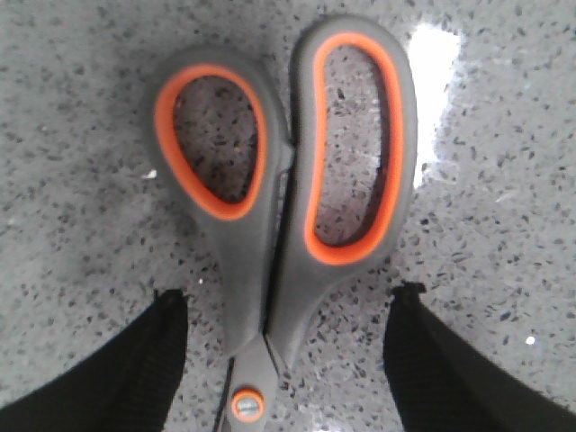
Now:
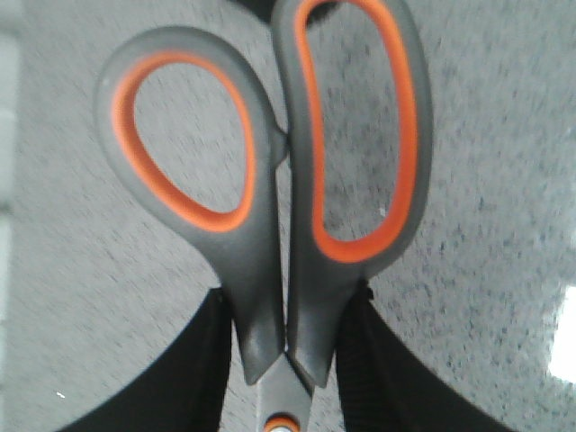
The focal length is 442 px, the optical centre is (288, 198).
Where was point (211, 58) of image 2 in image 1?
moved
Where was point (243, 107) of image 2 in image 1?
moved
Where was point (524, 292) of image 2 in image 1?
[406, 255]
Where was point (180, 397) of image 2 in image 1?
on the gripper
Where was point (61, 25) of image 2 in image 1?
out of view
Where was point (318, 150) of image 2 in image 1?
moved
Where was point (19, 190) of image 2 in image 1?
out of view
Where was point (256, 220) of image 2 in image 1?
moved
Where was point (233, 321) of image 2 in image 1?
on the gripper
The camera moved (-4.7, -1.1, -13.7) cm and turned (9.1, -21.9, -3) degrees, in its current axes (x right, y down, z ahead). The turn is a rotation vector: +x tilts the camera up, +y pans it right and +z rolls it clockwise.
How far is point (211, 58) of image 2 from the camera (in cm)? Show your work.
In image 1: it moved, so can't triangulate
Depth by eye ≈ 10.3 cm
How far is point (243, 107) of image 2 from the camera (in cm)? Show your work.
In image 1: it moved, so can't triangulate
Depth by eye ≈ 10.4 cm
